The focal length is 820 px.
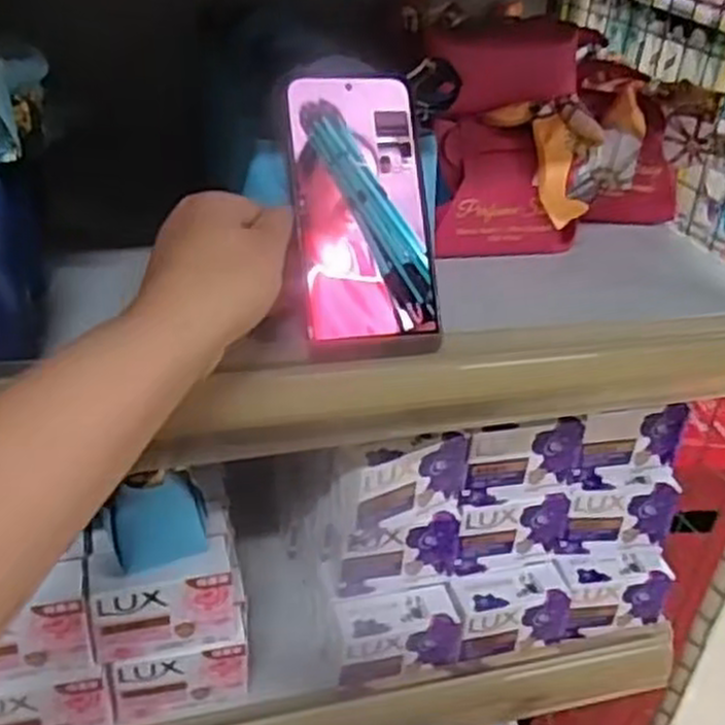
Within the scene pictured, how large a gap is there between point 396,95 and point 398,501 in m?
0.264

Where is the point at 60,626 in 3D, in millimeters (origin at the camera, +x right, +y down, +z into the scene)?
(-187, 164, 509)

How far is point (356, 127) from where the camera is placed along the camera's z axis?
45.5 cm

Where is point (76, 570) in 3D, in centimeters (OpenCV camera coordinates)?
(-18.2, 13.2, 52.2)

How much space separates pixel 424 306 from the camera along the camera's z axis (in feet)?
1.496

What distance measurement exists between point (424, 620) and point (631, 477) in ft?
0.639

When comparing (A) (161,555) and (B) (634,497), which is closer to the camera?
(A) (161,555)

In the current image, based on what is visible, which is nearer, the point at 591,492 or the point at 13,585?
the point at 13,585

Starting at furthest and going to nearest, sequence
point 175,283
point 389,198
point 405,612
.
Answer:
point 405,612
point 389,198
point 175,283

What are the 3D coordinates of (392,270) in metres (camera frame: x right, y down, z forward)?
(0.017, -0.051, 0.452)

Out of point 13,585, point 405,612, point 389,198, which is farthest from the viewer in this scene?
point 405,612

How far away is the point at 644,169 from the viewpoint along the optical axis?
61.8cm

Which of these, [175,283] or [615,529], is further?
[615,529]

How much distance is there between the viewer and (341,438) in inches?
20.51

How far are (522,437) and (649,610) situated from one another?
0.661 feet

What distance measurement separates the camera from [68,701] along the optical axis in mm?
538

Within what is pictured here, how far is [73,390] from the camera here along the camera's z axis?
295 millimetres

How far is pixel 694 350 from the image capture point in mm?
546

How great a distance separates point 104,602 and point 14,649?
62 mm

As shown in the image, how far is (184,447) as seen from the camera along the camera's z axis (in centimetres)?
48.3

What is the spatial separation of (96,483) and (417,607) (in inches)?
14.28

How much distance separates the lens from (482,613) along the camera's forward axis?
0.613 metres

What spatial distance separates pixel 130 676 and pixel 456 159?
0.406m
